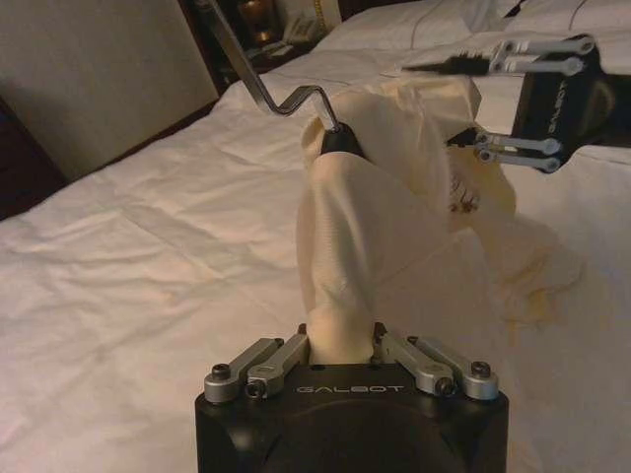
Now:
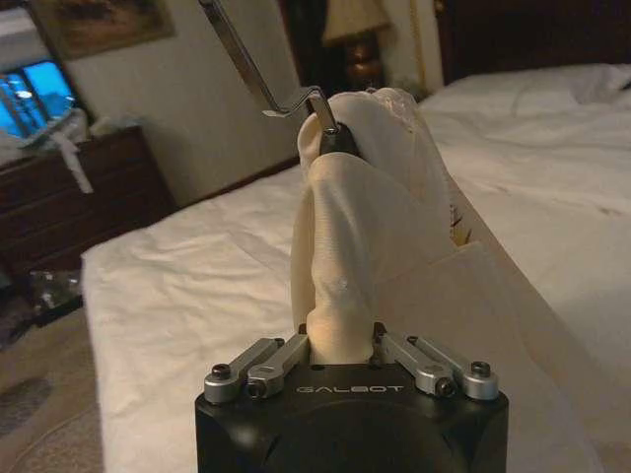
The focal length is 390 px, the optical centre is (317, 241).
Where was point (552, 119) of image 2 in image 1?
[448, 50]
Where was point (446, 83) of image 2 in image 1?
[343, 17]
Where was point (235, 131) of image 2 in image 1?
[123, 88]
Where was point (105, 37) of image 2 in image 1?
out of view
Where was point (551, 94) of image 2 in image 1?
[446, 24]
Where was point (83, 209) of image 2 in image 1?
out of view
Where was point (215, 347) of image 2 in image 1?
[115, 344]
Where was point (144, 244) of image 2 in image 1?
[22, 234]
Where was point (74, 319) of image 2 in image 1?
out of view
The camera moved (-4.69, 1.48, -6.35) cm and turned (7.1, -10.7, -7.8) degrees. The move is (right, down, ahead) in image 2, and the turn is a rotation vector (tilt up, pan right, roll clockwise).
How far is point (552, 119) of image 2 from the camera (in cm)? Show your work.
Match in image 1: (448, 50)
Lens distortion: small
Corrected for the turn = (448, 50) rotated by (-7.1, 10.7, 7.8) degrees = (550, 118)
Parallax in x = 550 - 552 = -2 px, too small to triangulate
Estimated depth ≈ 116.6 cm
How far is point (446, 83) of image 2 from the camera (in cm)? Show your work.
Match in image 1: (343, 17)
Lens distortion: small
Corrected for the turn = (343, 17) rotated by (-7.1, 10.7, 7.8) degrees = (441, 81)
Parallax in x = 441 - 446 = -5 px, too small to triangulate
Estimated depth ≈ 227.8 cm
